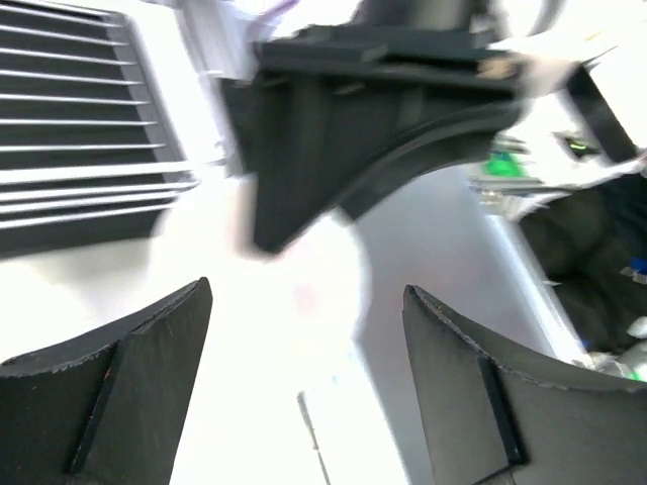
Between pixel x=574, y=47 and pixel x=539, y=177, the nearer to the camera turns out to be pixel x=574, y=47.
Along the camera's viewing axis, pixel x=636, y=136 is 152 mm out.
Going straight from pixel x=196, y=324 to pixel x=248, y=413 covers 293 mm.
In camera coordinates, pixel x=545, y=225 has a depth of 884 mm.
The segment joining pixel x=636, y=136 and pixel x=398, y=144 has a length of 94 mm.
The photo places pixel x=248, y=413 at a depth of 390 mm.
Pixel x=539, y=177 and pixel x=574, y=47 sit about 912 mm from each other.
